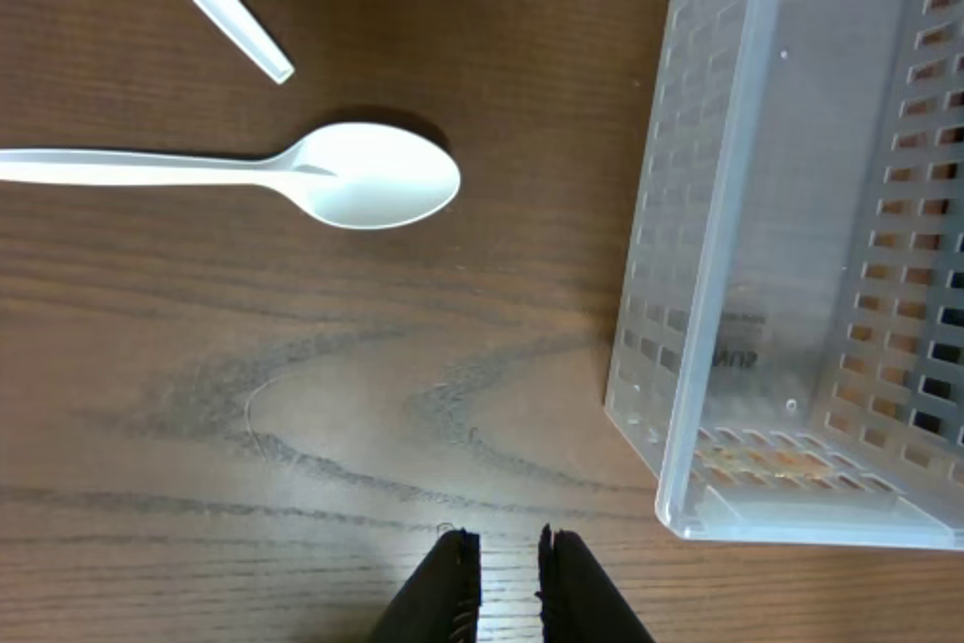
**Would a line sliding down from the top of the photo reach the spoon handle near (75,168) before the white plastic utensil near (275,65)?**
No

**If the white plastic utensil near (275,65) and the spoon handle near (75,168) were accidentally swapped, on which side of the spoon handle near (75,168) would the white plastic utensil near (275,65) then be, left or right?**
Left

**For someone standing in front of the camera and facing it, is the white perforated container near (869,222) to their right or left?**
Left

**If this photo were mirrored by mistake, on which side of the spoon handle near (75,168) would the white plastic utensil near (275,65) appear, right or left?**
Left

